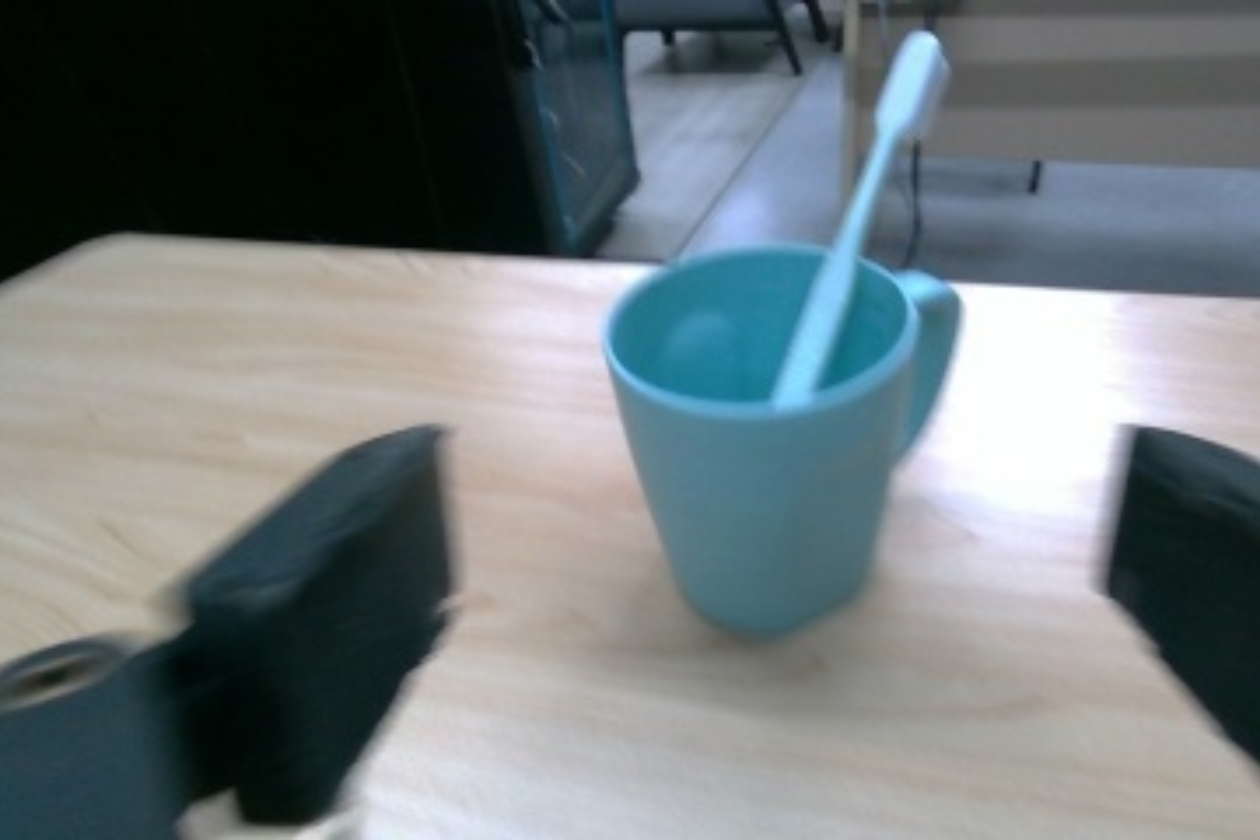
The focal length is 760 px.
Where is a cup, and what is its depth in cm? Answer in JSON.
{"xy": [761, 456], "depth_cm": 18.9}
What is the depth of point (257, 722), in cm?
5.8
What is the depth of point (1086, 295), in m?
0.392
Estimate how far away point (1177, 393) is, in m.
0.325
